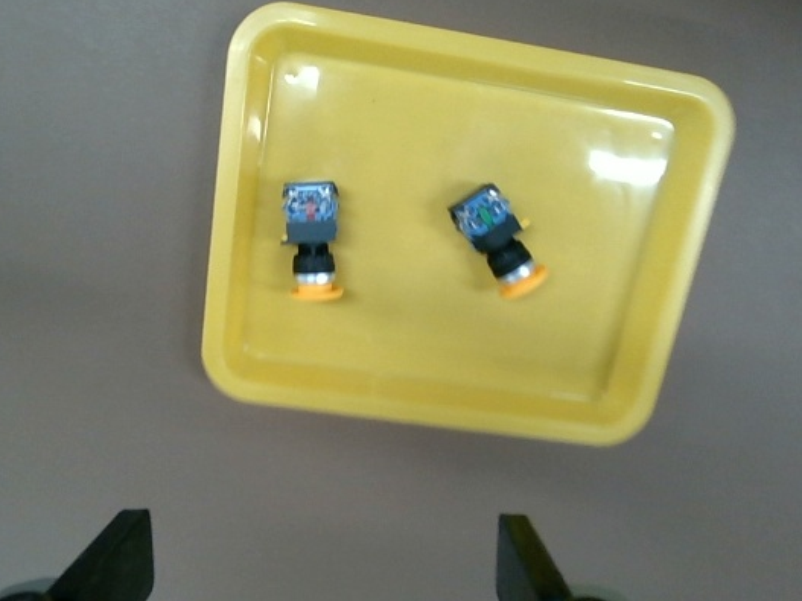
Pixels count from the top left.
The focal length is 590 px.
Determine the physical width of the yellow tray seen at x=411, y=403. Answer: 33.7 centimeters
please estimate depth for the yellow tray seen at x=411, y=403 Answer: 43.9 centimeters
